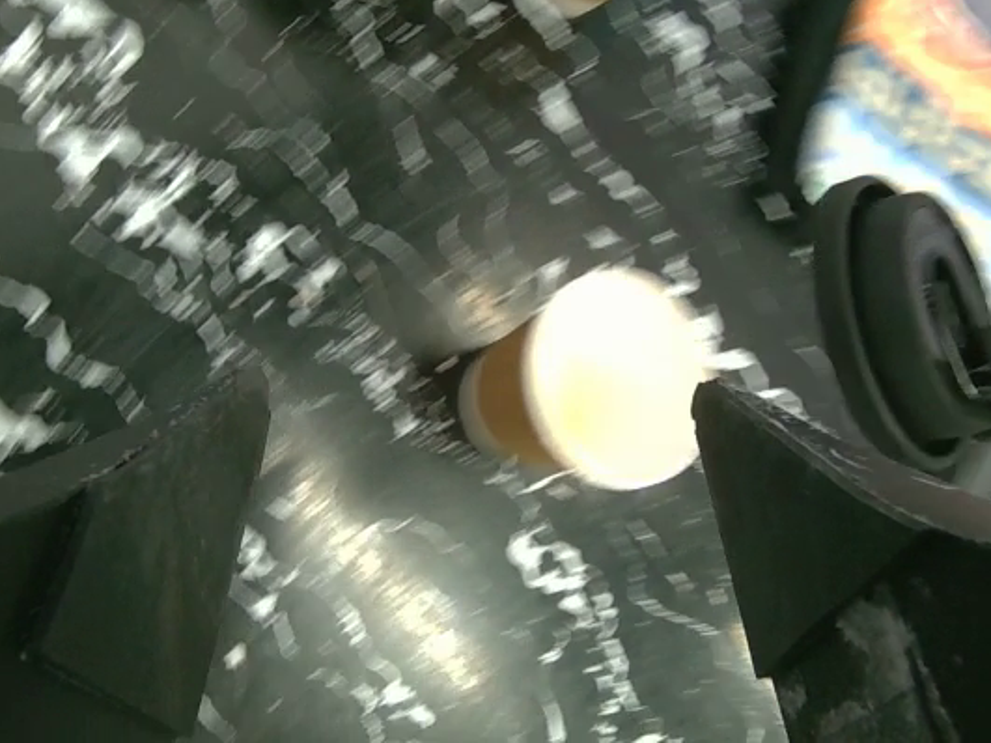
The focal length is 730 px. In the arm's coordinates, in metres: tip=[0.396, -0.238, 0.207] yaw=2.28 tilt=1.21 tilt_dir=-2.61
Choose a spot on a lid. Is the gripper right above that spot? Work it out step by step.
Lid: at (904, 314)
Going straight down, the gripper lands at: (299, 464)
Offset right in the image: about 0.111 m
Offset up in the image: about 0.028 m
Image right, in the arm's axes = (cos(yaw), sin(yaw)) = (cos(2.28), sin(2.28)) = (-0.651, 0.759)
Image up, in the arm's axes = (-sin(yaw), cos(yaw)) = (-0.759, -0.651)
Move = offset right * image right + offset up * image up = 0.111 * (-0.651, 0.759) + 0.028 * (-0.759, -0.651) = (-0.094, 0.066) m
Goal = tip + move = (0.396, -0.238) + (-0.094, 0.066) = (0.302, -0.172) m
Distance to move = sqrt((-0.094)^2 + 0.066^2) = 0.115 m
Lined up (within 0.02 m)? 0.115 >= 0.02, so no
